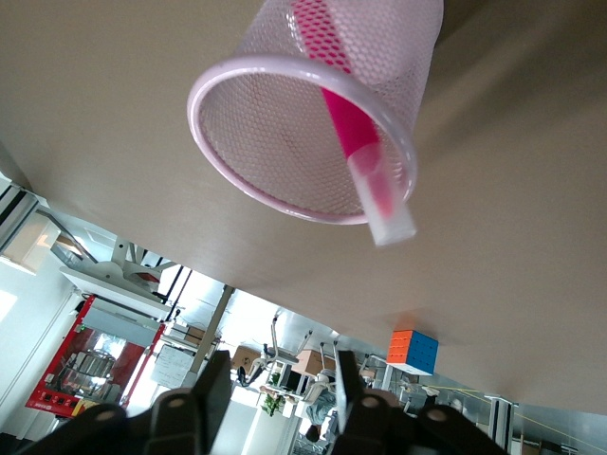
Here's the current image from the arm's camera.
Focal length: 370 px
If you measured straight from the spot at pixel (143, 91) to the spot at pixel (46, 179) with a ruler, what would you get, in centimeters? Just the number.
36.6

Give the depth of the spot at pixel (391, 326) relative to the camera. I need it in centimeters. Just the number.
65.2

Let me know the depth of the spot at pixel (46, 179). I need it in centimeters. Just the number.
54.4

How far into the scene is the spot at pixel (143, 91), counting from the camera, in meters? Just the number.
0.288

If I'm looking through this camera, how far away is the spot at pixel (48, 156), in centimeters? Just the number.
46.5

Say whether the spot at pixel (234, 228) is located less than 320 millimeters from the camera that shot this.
no

